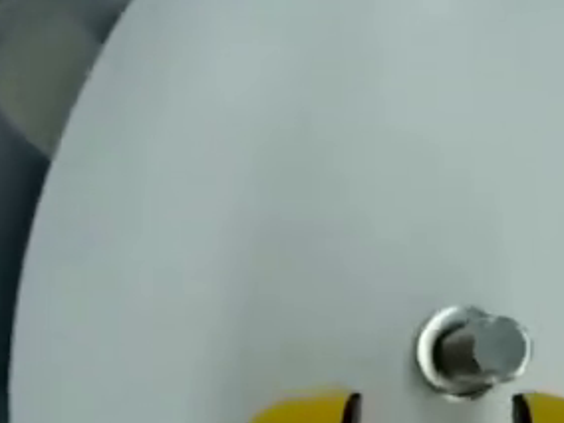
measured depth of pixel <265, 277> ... 0.18 metres
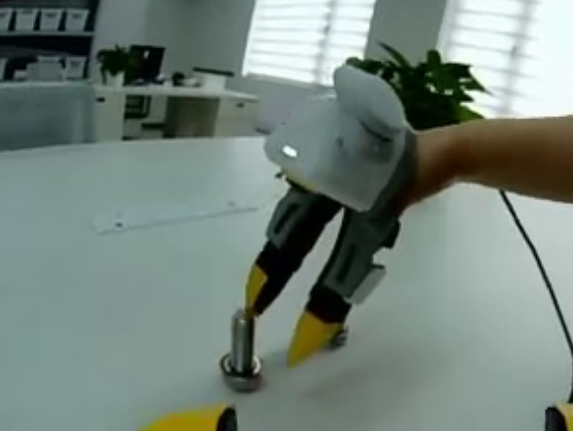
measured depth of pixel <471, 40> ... 2.42 metres
